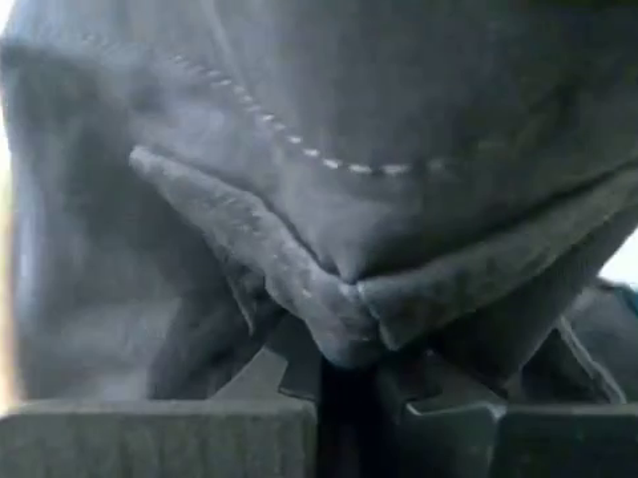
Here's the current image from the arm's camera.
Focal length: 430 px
What's the length of the vector from the dark grey garment at 355,325 to the point at 433,290?
That's roughly 14 mm.
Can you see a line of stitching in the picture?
Yes, a dashed line of stitching curves across the fabric.
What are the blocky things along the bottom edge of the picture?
They are the jaws of the gripper.
If I'm looking through this camera, how far away is the point at 303,302?
It's 75 mm away.
Could you estimate how far the dark grey garment at 355,325 is from the camera?
Maybe 70 mm.
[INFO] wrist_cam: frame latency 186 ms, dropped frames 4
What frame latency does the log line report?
186 ms
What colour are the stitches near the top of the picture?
The stitches are a pale, whitish grey.
From this vantage point, how far off is the point at 440,242?
I'd say 70 mm.
